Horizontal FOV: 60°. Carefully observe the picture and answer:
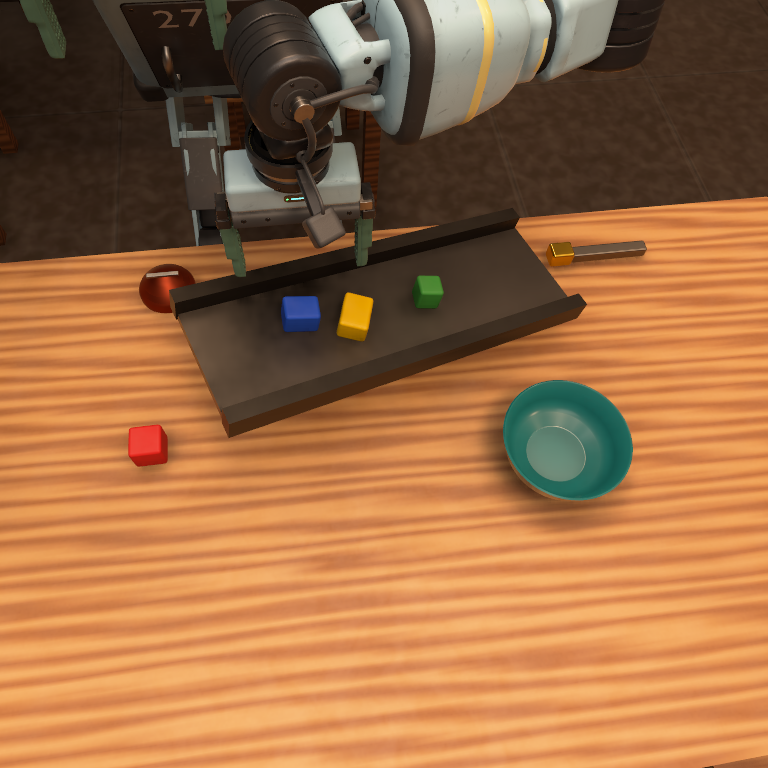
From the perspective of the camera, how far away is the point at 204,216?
1239 mm

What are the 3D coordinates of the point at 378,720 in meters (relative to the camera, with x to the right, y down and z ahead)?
(-0.005, 0.329, 0.649)

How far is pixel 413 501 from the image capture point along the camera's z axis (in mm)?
754

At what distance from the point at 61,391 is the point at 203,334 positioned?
23.7 centimetres

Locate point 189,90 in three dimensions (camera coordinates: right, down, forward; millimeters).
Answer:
(-301, -455, 1027)

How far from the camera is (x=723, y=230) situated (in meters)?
0.971

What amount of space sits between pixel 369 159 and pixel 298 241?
3.146 feet

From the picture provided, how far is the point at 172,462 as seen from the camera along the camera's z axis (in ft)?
2.496

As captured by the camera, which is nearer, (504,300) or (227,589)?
(227,589)

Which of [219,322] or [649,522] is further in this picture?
[649,522]

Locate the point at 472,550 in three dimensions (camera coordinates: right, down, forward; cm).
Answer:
(9.8, 18.4, 73.2)

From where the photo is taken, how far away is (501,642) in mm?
688

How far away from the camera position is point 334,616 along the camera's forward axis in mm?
692

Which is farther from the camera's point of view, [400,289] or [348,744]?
[400,289]

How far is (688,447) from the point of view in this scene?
2.638 ft

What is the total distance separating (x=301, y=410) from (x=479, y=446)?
9.41 inches

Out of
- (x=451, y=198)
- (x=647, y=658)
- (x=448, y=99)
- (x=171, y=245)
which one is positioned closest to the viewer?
(x=448, y=99)

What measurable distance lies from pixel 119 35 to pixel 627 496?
855 millimetres

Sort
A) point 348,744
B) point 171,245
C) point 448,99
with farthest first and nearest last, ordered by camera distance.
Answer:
1. point 171,245
2. point 348,744
3. point 448,99

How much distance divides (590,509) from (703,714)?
22.7cm

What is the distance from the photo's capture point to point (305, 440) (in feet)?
2.566

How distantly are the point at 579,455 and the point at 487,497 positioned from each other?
12.4 centimetres

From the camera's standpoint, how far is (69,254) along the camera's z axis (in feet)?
6.072
